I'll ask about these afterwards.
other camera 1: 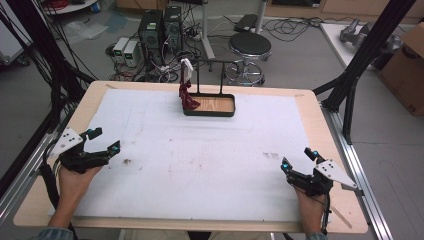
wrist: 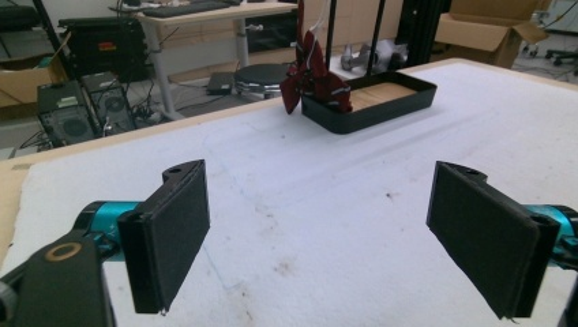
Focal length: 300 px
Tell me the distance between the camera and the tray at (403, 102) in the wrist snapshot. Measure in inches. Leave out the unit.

16.3

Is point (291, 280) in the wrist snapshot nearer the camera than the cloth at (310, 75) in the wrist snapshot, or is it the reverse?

point (291, 280) in the wrist snapshot

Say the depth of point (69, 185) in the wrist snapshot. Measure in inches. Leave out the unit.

11.7

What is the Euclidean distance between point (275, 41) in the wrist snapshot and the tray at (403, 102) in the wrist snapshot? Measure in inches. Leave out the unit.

102.5

